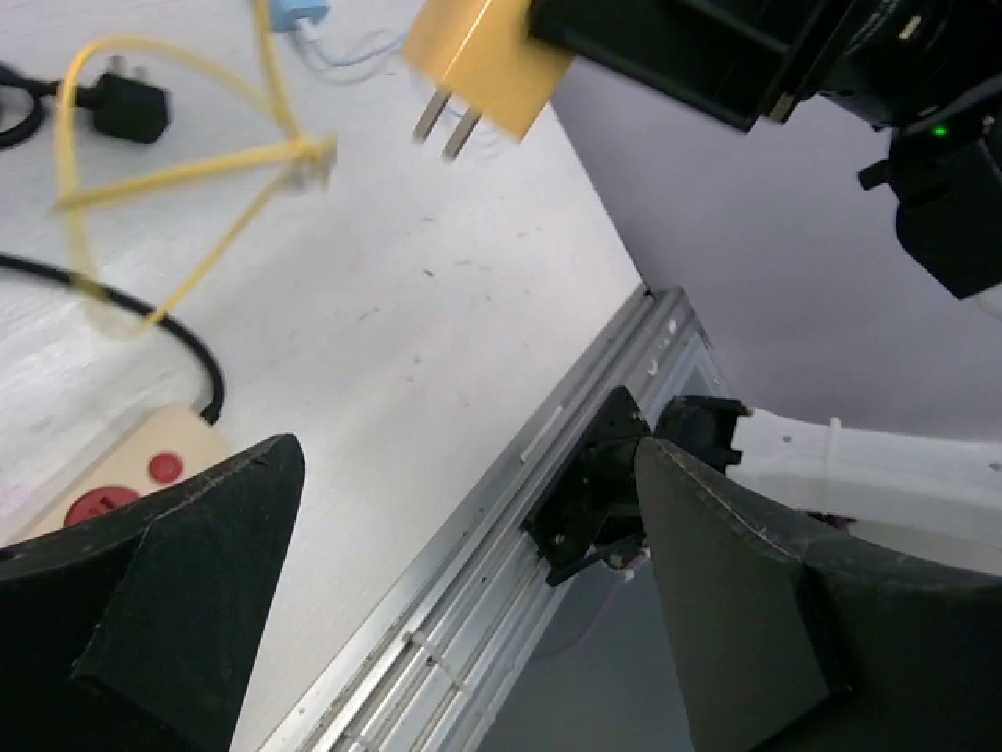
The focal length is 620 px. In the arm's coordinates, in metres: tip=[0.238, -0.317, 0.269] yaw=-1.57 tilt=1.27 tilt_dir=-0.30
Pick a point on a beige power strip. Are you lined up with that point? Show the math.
Beige power strip: pixel (173, 445)
Where the gripper would land if lowered straight down: (153, 501)
Error right in the image ≈ -0.003 m
Error up in the image ≈ 0.026 m
Image right, in the arm's axes = (cos(yaw), sin(yaw)) = (cos(-1.57), sin(-1.57)) = (0.001, -1.000)
Image up, in the arm's axes = (-sin(yaw), cos(yaw)) = (1.000, 0.001)
Move = error right · image right + error up · image up = -0.003 · (0.001, -1.000) + 0.026 · (1.000, 0.001) = (0.026, 0.003) m
New position = tip + move = (0.238, -0.317) + (0.026, 0.003) = (0.264, -0.314) m
Length of the move = √(0.026² + 0.003²) = 0.026 m
Lined up (within 0.02 m)? 0.026 ≥ 0.02, so no
